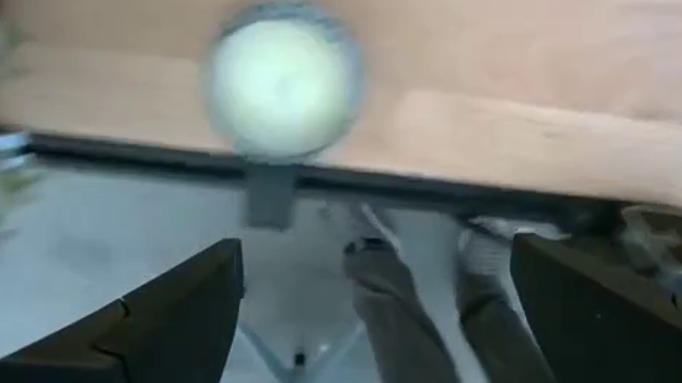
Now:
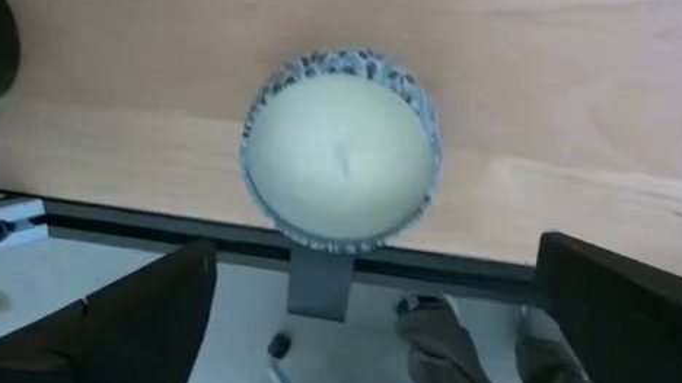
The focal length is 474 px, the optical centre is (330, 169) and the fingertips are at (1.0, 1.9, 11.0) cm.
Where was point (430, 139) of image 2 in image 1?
[353, 74]
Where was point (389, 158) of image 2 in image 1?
[321, 89]
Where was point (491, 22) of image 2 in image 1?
out of view
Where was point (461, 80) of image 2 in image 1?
[377, 28]
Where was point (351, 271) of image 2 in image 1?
[294, 186]
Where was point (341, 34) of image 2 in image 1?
out of view
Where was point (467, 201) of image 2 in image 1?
[385, 127]
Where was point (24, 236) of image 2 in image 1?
[11, 164]
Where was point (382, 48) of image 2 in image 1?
out of view
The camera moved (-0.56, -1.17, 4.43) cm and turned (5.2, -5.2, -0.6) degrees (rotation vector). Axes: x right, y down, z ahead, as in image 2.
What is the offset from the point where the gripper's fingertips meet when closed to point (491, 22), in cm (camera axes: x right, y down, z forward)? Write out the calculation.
Same point in image 1: out of view, so can't triangulate
Depth ≈ 15.7 cm
Right of the camera = (x − centre x) × depth ÷ focal length = (491 − 330) × 15.7 ÷ 474 = 5.3 cm
Down from the camera = (y − centre y) × depth ÷ focal length = (22 − 169) × 15.7 ÷ 474 = -4.9 cm
Offset = (right, down, depth) − fingertips = (5.3, -4.9, 15.7) − (1.0, 1.9, 11.0) = (4.3, -6.8, 4.7) cm
Between the fingers? no
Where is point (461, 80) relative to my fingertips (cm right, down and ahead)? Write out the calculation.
Same point in image 1: (377, 28)
Lens distortion: small
With the camera's turn undone = (377, 28) rotated by (-5.2, 5.2, 0.6) degrees = (421, 73)
Shift in x = 421 − 461 = -40 px
Pixels from centre = 421 − 330 = 91 px
Depth = (focal length × move right − pixels from centre × move ahead) ÷ shift = (474 × (-0.56) − 91 × 4.43) ÷ (-40) = (-265.44 − 403.13) ÷ (-40) = -668.57 ÷ (-40) = 16.7 cm
Right of the camera = (x − centre x) × depth ÷ focal length = (461 − 330) × 16.7 ÷ 474 = 4.6 cm
Down from the camera = (y − centre y) × depth ÷ focal length = (80 − 169) × 16.7 ÷ 474 = -3.1 cm
Offset = (right, down, depth) − fingertips = (4.6, -3.1, 16.7) − (1.0, 1.9, 11.0) = (3.6, -5.0, 5.7) cm
Between the fingers? no
